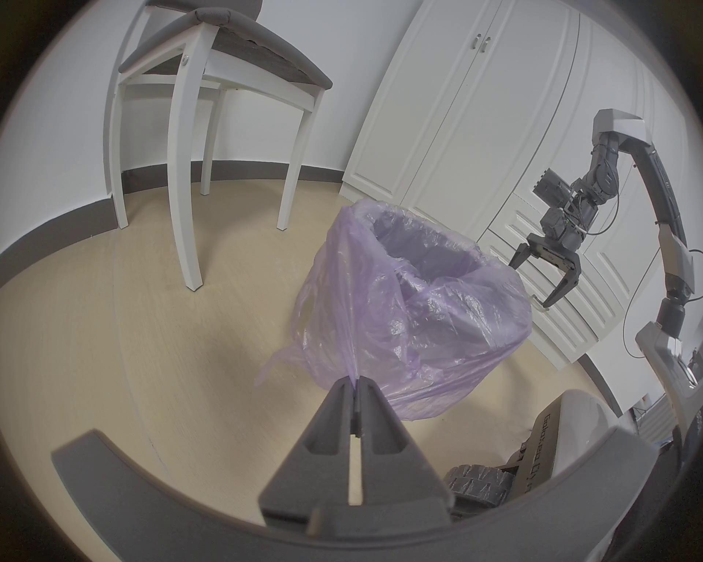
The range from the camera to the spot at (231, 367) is 9.6 inches.
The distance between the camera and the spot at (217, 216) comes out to 19.7 inches.
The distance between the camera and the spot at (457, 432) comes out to 11.0 inches.
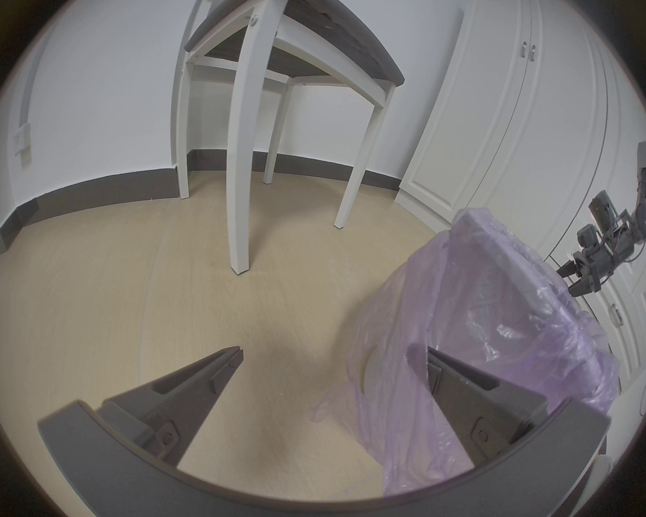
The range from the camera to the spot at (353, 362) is 9.6 inches.
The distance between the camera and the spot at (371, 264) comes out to 17.7 inches.
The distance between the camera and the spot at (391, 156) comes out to 39.9 inches.
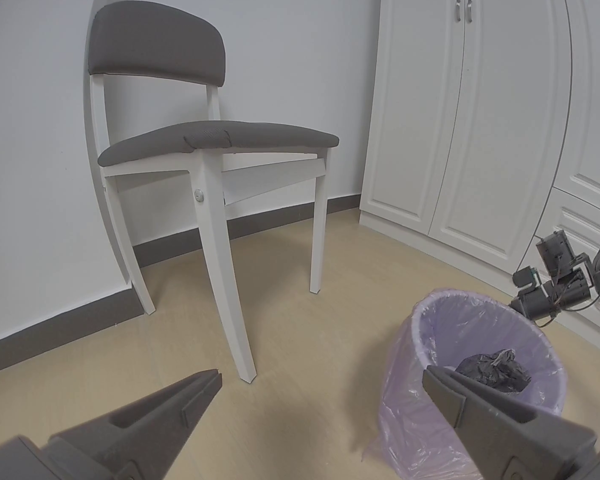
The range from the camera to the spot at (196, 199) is 9.3 inches.
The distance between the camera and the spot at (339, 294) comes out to 25.5 inches.
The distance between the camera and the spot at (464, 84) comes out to 23.2 inches.
